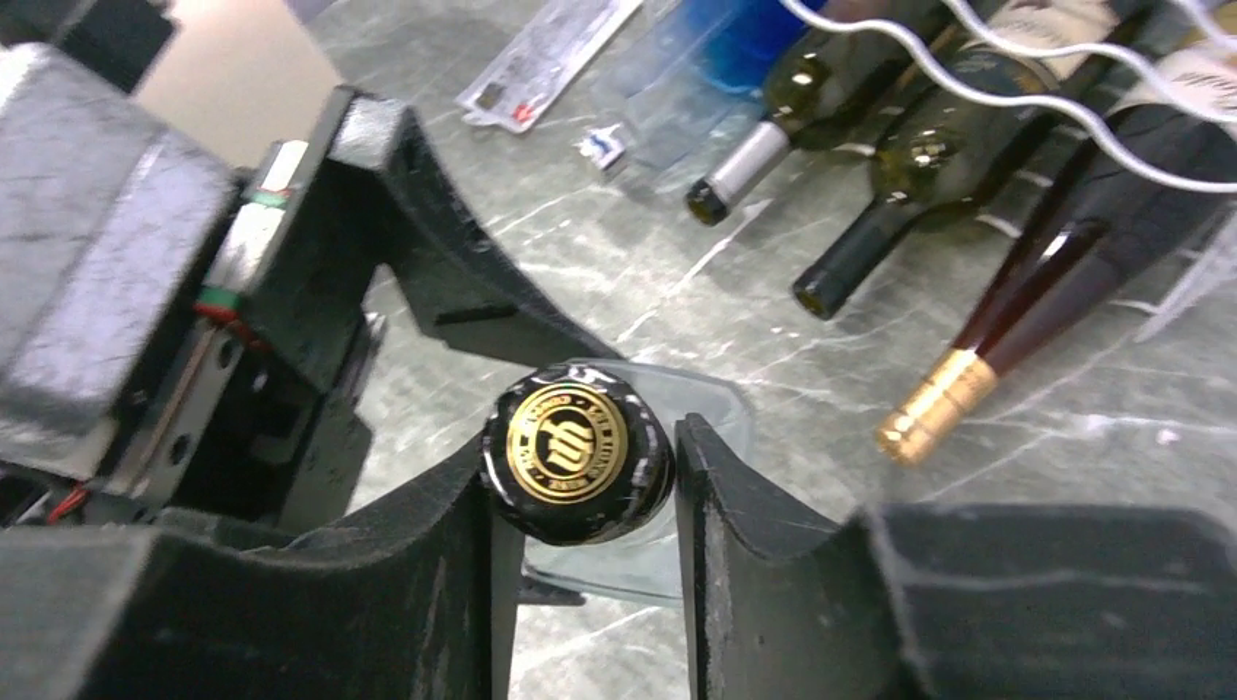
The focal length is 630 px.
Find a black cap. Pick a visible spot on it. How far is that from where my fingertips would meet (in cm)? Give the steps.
Where the fingertips would meet: at (605, 426), depth ≈ 14.9 cm
Black cap: at (578, 455), depth ≈ 11.1 cm
Forward = object depth - fingertip depth = 11.1 - 14.9 = -3.8 cm
Right of the fingertips ≈ -0.3 cm
Down from the fingertips ≈ 0.0 cm
Straight-line distance = sqrt(forward^2 + right^2 + down^2) = sqrt((-3.8)^2 + (-0.3)^2 + 0.0^2) = 3.8 cm
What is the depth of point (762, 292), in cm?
40.8
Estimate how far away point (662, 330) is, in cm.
41.2
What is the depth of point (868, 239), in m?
0.350
